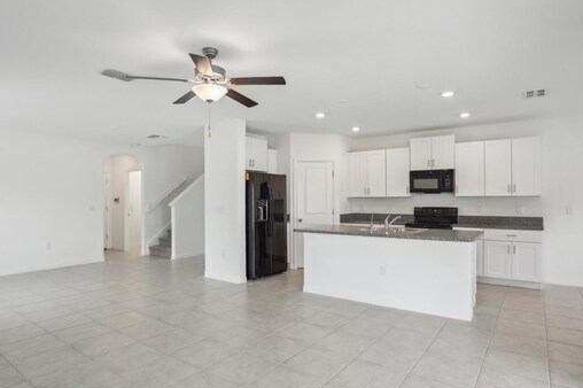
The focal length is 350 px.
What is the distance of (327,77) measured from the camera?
11.8 feet

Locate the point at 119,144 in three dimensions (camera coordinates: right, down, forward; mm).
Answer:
(-3774, -1089, 7735)

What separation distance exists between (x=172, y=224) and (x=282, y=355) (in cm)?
552

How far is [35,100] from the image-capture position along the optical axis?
14.3 ft

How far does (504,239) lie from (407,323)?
2.60 meters

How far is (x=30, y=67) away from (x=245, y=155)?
2.94m

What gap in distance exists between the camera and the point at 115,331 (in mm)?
3473

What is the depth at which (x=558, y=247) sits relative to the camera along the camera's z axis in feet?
17.3

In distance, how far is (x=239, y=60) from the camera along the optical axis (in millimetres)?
3101

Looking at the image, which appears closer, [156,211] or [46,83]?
[46,83]

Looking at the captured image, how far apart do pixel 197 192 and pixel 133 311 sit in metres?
4.63

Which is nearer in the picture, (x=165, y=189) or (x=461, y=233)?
(x=461, y=233)

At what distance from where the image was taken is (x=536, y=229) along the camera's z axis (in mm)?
5211

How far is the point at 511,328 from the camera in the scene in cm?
344

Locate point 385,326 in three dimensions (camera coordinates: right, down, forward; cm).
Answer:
(96, 136, 352)

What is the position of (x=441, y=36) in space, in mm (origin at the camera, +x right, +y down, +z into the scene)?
(1142, -1199, 2691)

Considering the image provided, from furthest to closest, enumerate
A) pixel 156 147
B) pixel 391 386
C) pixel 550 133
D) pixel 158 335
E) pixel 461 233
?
pixel 156 147 → pixel 550 133 → pixel 461 233 → pixel 158 335 → pixel 391 386

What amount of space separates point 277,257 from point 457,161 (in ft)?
11.3

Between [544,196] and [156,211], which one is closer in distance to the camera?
[544,196]

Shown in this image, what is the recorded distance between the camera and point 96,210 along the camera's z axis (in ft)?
24.3

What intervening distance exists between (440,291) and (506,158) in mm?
2807

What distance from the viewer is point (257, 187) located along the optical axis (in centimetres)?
562

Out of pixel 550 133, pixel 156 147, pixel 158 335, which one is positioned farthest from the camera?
pixel 156 147
